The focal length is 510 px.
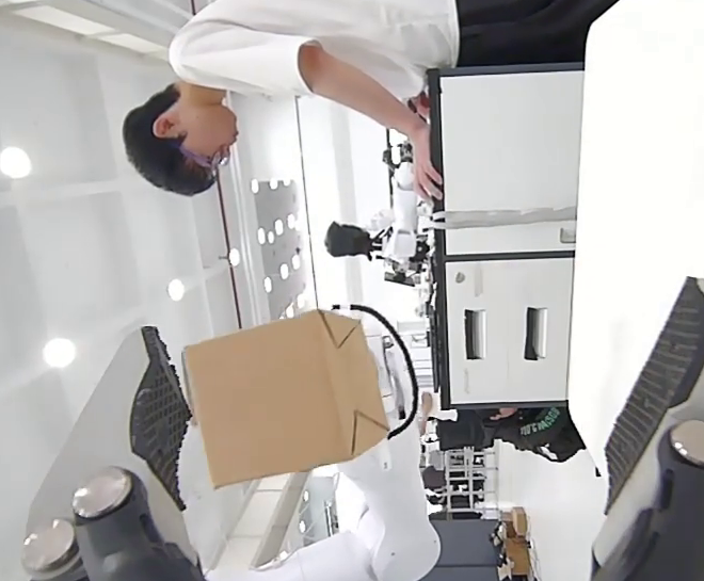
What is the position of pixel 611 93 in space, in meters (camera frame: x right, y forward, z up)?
(0.300, 0.567, 0.233)

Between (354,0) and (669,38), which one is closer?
(669,38)

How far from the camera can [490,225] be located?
3.229 ft

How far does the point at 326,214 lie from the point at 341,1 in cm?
671.6

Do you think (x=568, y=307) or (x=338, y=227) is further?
(x=338, y=227)

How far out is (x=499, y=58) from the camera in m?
1.015

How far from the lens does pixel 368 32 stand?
103.9cm

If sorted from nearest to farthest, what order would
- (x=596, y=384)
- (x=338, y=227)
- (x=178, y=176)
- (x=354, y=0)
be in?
(x=596, y=384) < (x=354, y=0) < (x=178, y=176) < (x=338, y=227)

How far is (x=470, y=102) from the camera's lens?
92.0 cm

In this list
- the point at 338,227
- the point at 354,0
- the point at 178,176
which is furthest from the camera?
the point at 338,227

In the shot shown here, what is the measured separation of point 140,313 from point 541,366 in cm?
761.5

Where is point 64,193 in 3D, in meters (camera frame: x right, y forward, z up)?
(-3.734, 7.196, 1.227)

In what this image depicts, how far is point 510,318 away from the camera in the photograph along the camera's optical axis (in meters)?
1.057

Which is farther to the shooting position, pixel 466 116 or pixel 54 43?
pixel 54 43

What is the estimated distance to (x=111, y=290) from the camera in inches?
302.64

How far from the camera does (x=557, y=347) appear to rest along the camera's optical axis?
106.4 centimetres

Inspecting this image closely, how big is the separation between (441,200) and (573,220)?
26.3 cm

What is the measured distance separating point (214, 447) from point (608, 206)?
513mm

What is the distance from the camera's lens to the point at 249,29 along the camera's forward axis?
1081 mm

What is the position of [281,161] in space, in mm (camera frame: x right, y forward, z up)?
(-1080, 7724, 1831)

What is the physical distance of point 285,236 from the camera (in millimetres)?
7895

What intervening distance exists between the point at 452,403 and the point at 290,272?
22.732ft

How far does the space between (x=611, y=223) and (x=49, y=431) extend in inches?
324.26
